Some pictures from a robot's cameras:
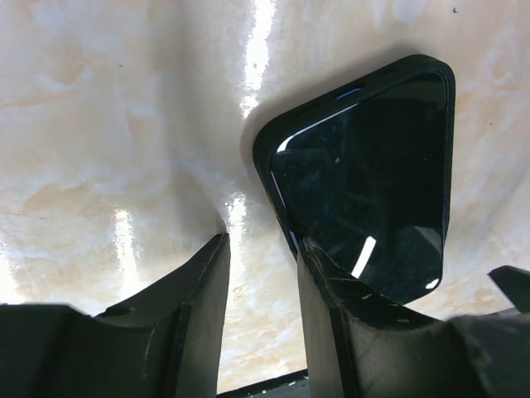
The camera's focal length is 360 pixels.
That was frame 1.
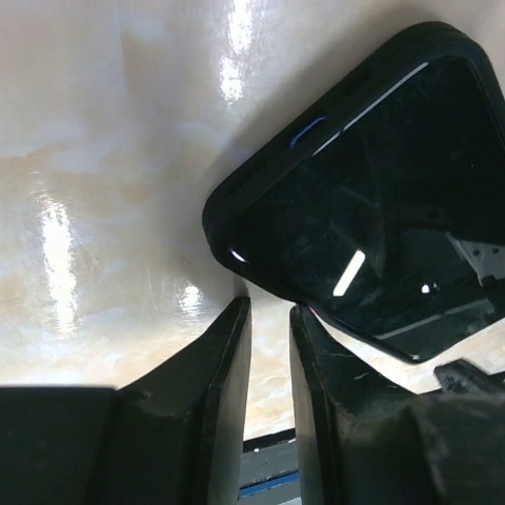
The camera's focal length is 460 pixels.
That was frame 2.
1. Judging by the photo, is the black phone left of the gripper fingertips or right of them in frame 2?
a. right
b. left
a
